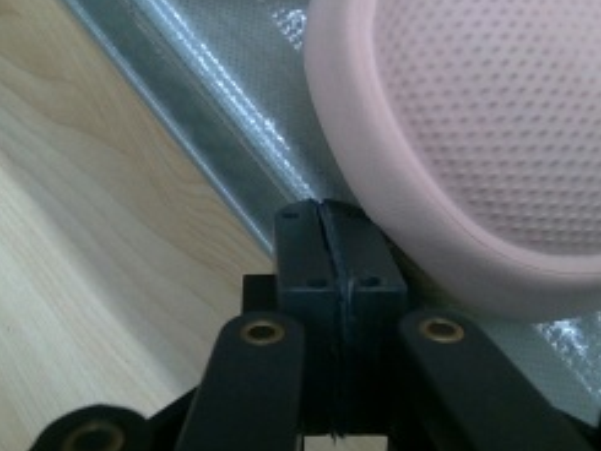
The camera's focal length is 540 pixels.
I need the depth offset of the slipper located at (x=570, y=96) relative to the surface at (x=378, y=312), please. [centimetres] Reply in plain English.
2.0 cm behind.
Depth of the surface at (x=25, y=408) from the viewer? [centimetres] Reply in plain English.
Maybe 27.7 cm.
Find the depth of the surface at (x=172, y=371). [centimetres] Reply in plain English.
Estimated at 28.6 cm.
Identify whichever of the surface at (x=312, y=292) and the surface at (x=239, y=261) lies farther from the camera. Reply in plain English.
Probably the surface at (x=239, y=261).
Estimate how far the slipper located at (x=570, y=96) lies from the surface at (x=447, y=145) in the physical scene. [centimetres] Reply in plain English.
About 3.6 cm apart.
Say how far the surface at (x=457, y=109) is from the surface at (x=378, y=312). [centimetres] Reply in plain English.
My estimate is 3.3 cm.
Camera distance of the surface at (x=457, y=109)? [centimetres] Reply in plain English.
Maybe 8.2 cm.
